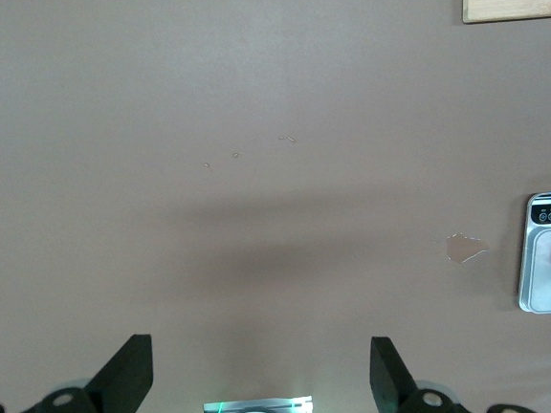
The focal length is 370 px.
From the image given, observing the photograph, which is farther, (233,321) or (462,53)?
(233,321)

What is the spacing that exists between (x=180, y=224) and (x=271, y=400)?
0.36m

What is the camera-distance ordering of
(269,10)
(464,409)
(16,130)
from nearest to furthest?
(464,409) < (269,10) < (16,130)

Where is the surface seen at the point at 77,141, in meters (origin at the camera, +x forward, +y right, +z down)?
(0.550, -0.290, -0.095)

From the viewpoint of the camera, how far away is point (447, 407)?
0.10 metres

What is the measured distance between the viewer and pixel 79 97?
0.53 metres

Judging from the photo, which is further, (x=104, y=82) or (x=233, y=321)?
(x=233, y=321)

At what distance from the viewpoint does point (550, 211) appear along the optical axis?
55.7 cm

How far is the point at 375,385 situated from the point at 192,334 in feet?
1.78

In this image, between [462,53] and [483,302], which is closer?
[462,53]

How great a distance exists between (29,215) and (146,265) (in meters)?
0.19

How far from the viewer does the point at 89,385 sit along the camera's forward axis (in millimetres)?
117

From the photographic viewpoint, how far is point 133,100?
1.756 ft

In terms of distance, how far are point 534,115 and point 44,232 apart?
772 mm

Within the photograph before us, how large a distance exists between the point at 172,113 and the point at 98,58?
0.12m

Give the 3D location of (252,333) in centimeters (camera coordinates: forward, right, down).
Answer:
(63.1, -3.9, 21.5)

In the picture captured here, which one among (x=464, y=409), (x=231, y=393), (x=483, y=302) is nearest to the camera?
(x=464, y=409)

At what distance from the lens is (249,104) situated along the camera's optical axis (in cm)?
53.7

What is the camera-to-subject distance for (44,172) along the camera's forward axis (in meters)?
0.56

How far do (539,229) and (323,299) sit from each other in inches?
14.05

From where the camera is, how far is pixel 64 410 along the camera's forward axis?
101 millimetres

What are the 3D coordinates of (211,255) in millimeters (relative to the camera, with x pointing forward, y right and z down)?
(595, -101, 79)

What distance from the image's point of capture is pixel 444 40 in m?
0.51
